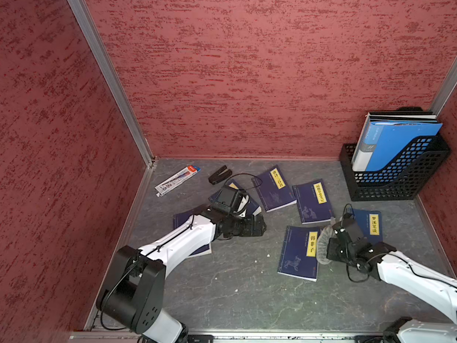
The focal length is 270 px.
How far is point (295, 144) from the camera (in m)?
1.197
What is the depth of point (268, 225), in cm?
101.8
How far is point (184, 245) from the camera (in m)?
0.535
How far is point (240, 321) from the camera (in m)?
0.808
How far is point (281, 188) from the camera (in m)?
1.106
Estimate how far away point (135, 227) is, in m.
1.036
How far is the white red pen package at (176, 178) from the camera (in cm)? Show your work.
Physical size ≈ 20.6 cm
Edges: (156, 192), (197, 165)
Apparent size = √((197 − 156)² + (192 − 165)²) = 49 px
Depth = focal length × physical size ÷ apparent size = 270 × 20.6 ÷ 49 = 113.5 cm
